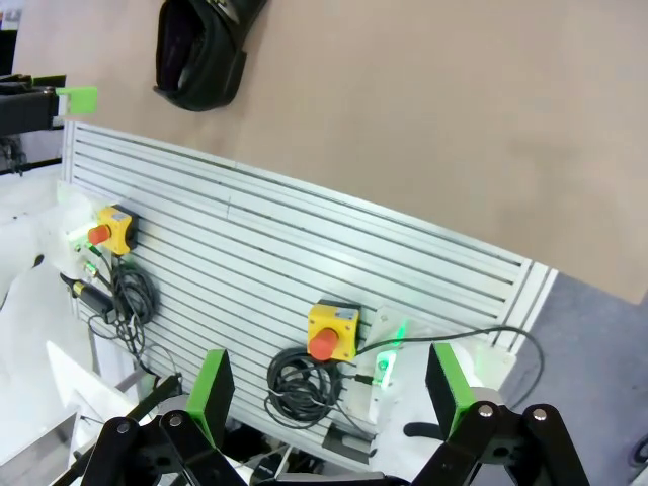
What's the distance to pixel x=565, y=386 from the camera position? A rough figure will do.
Approx. 49 in.
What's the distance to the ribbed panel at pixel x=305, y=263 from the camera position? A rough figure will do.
Approx. 24 in.
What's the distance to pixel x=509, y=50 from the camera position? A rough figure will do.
Approx. 11 in.
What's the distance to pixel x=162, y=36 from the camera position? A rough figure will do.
Approx. 12 in.
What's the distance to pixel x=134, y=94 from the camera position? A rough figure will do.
Approx. 18 in.
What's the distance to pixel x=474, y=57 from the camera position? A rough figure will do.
Approx. 12 in.
